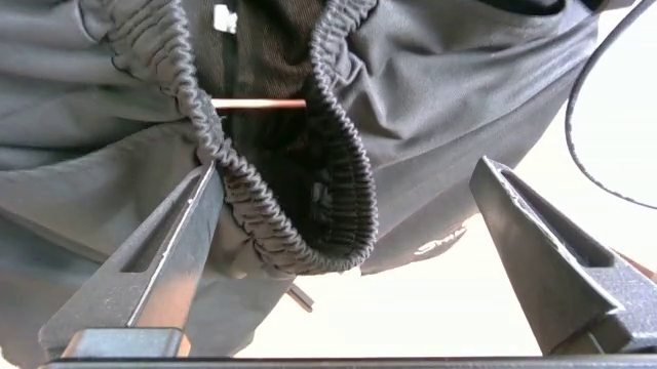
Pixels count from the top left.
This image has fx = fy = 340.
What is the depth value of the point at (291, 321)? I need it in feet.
3.8
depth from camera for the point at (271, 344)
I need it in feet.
3.7
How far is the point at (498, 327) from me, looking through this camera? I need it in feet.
4.0
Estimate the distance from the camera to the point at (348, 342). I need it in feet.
3.7
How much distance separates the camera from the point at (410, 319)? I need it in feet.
4.0
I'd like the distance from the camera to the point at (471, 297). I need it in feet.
4.2
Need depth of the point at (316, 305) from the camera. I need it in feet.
4.0
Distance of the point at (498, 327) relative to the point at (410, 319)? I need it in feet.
1.1
